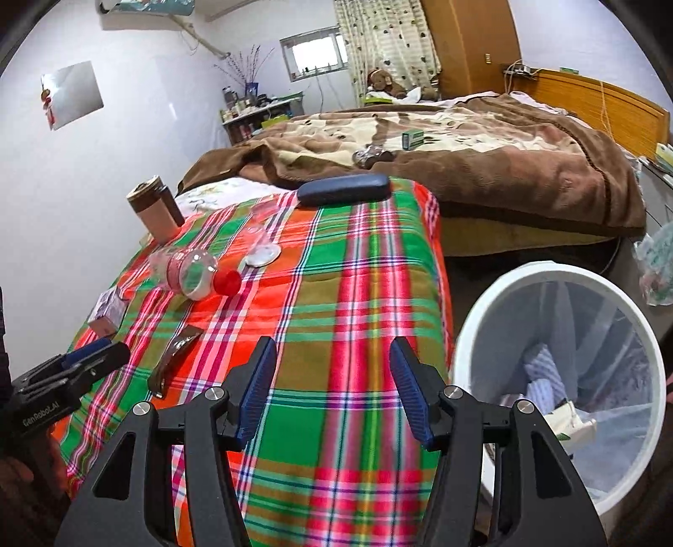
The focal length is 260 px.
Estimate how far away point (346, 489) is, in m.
0.116
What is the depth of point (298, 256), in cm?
30.3
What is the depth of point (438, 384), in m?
0.081
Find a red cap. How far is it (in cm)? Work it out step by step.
Position in the image: (227, 280)
Edges: (227, 269), (227, 296)
Apparent span = 296 - 269 = 27 px
Real span ~ 2.7 cm
Depth = focal length * real span / apparent span = 260 * 2.7 / 27 = 26.0 cm
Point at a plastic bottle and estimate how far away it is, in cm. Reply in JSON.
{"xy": [192, 274], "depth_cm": 25.9}
